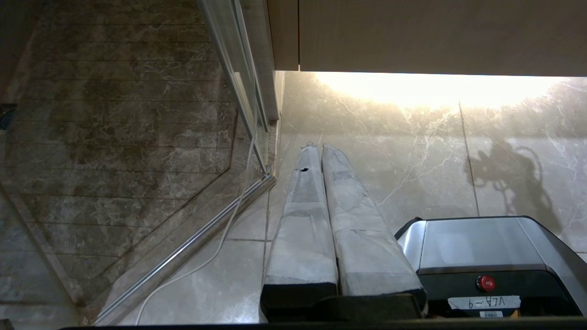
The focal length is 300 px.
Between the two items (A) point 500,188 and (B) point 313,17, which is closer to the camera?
(B) point 313,17

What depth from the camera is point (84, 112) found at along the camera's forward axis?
93.7 cm

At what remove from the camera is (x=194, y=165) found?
87.1 cm

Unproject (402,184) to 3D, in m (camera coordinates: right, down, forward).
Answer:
(0.330, 0.038, 0.859)

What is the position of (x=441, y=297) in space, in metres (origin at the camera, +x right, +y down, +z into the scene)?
(0.280, 0.230, 0.539)

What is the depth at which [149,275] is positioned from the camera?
75.1 cm

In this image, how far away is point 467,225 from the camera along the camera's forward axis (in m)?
0.564

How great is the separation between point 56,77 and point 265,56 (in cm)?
81.0

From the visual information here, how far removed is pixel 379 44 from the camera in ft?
2.153

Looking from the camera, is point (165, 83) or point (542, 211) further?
point (165, 83)

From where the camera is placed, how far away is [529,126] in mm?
910

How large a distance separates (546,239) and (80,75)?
1.334 meters

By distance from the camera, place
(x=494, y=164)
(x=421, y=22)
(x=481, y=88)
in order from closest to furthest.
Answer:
1. (x=421, y=22)
2. (x=494, y=164)
3. (x=481, y=88)

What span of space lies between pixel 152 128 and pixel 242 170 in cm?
31.2

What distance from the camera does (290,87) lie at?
3.233 feet

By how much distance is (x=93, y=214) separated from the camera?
808 mm

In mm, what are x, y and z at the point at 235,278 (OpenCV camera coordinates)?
(-136, 277, 771)

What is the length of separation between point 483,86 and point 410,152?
14.07 inches

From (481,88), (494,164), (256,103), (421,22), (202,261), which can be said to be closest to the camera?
(421,22)

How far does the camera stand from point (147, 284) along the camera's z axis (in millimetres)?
750

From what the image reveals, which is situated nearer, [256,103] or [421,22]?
[421,22]

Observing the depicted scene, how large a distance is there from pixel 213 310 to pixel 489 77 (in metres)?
1.107

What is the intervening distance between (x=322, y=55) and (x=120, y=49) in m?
0.755
